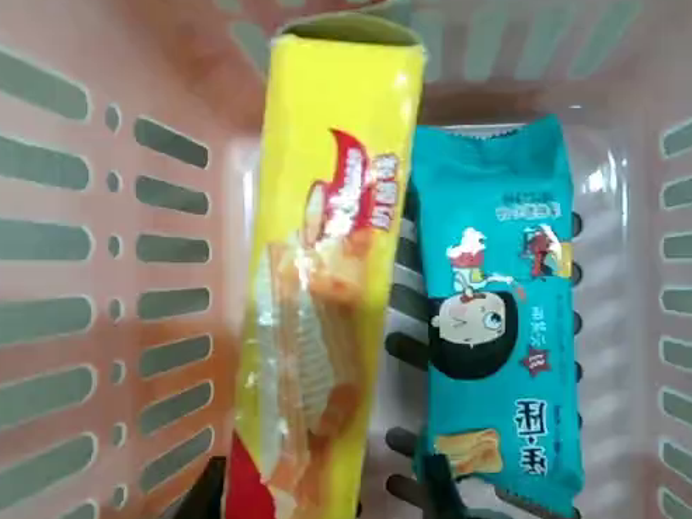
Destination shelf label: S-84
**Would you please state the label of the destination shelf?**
S-84

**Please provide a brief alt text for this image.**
Packaged snacks in a pink basket

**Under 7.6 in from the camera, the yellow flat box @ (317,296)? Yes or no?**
yes

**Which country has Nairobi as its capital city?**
Nairobi is the capital city of Kenya.

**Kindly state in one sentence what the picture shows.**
The picture shows a yellow box beside a teal packet in a pink slotted plastic basket.

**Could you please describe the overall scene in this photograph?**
A yellow box and a teal packet, both printed with food pictures, appear within a pale pink plastic basket with slotted sides. The teal packet also bears a cartoon face with black hair. Dark gripper tips are visible along the lower edge of the view.

